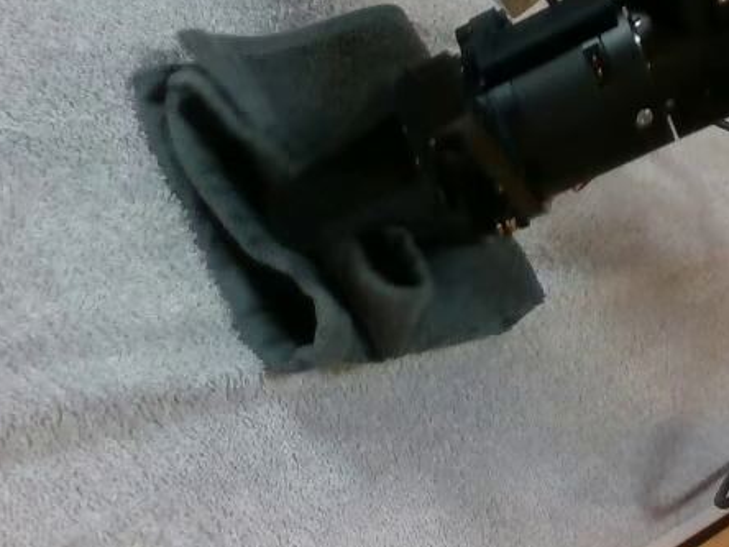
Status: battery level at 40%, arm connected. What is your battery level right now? My battery level is at 40%.
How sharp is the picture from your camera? Somewhat blurry and grainy.
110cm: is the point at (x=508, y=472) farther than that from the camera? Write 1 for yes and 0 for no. 0
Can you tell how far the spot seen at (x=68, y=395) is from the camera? It's 35.0cm away.
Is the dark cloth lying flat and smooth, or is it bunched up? It is bunched and loosely folded, with raised creases.
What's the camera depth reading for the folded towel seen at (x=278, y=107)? 42.6cm from the camera.
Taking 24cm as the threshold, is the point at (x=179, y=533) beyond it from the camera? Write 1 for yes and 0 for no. 1
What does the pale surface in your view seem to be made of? It seems to be made of a soft, fuzzy fabric, like towelling.
